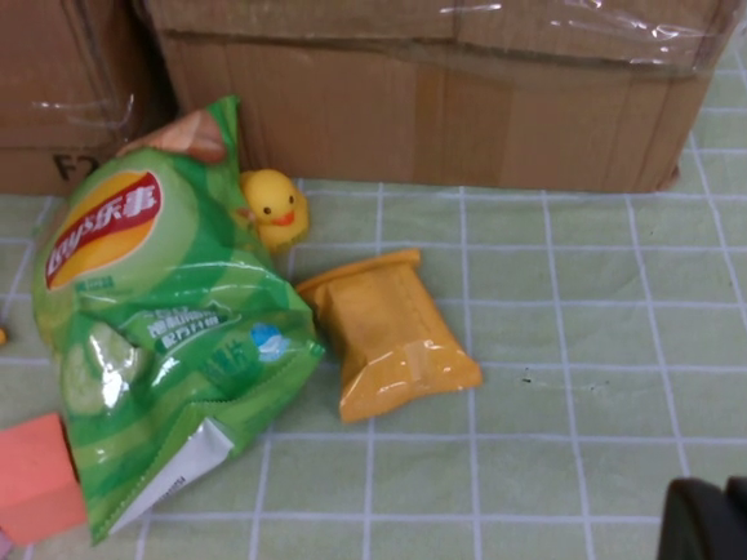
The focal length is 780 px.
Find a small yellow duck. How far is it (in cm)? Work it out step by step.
Location: (274, 208)
Edge pixels: (264, 169), (291, 243)
Size in pixels = sqrt((291 - 264)^2 + (243 - 169)^2) = 79 px
Real size: about 4.2 cm
Depth = focal length * real size / size in pixels = 780 * 4.2 / 79 = 41.5 cm
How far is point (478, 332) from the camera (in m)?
0.40
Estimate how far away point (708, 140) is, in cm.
49.4
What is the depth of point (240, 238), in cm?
35.6
